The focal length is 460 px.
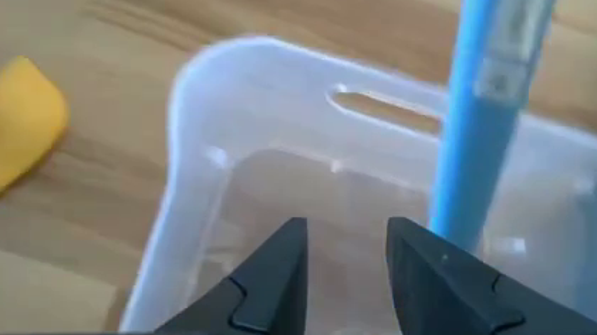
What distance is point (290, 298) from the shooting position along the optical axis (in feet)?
0.234

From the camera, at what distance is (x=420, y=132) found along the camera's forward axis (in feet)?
0.693

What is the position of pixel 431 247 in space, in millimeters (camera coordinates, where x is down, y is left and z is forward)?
(15, -25, 85)

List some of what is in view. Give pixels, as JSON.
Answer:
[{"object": "light blue utensil", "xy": [493, 56]}, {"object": "clear bin", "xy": [272, 112]}]

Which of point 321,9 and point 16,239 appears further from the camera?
point 321,9

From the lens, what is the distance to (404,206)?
20.5 centimetres

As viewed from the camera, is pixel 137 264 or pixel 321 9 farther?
pixel 321 9

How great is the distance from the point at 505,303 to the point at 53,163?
189 mm

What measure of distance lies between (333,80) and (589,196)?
13.1 centimetres

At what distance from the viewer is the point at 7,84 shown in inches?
7.85

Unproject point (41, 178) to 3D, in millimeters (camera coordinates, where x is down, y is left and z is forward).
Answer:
(4, 109, 196)

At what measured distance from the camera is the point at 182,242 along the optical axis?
7.70 inches

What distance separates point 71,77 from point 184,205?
0.076 meters

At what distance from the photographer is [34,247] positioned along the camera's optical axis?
0.192m

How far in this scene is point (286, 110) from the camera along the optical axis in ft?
0.681

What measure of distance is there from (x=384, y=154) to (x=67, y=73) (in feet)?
0.479

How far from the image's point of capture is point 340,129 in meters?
0.208
